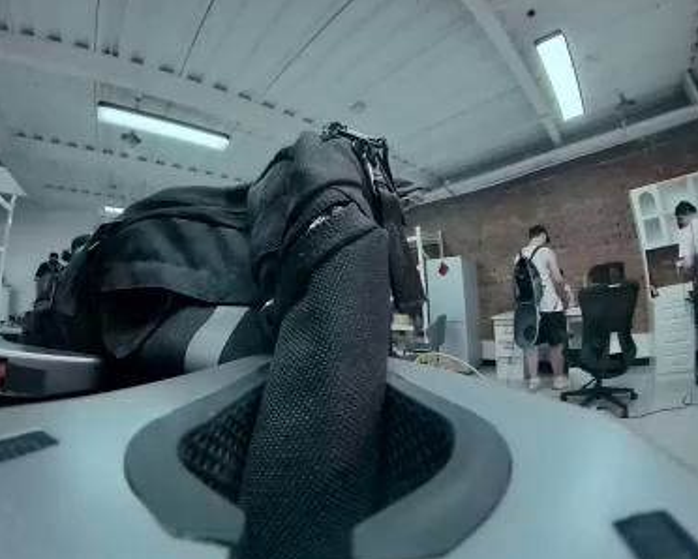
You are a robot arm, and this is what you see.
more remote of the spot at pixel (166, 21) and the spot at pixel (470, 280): the spot at pixel (470, 280)
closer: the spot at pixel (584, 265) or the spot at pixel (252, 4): the spot at pixel (252, 4)
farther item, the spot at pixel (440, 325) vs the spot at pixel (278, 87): the spot at pixel (440, 325)
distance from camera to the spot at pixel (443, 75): 6.6 feet
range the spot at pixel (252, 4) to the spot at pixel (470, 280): 12.6 feet
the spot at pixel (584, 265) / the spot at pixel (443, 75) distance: 9.3 feet
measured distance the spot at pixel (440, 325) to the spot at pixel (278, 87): 10.4 feet
